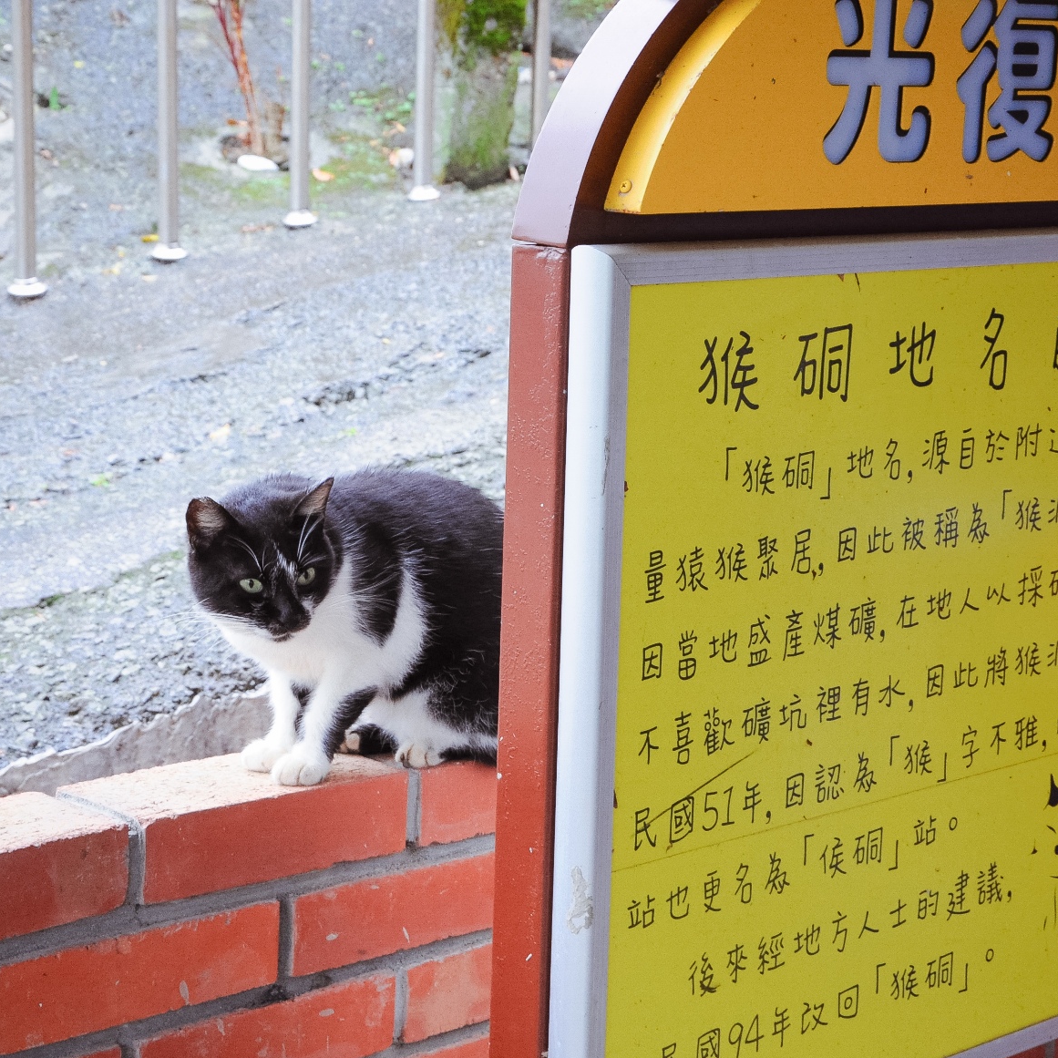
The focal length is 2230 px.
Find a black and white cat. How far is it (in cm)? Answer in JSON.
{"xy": [356, 612], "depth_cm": 137.9}
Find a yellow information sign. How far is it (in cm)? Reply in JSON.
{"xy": [901, 657], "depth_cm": 120.6}
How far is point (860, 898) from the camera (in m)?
1.21
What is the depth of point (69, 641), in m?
1.65
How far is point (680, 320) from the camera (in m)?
1.07
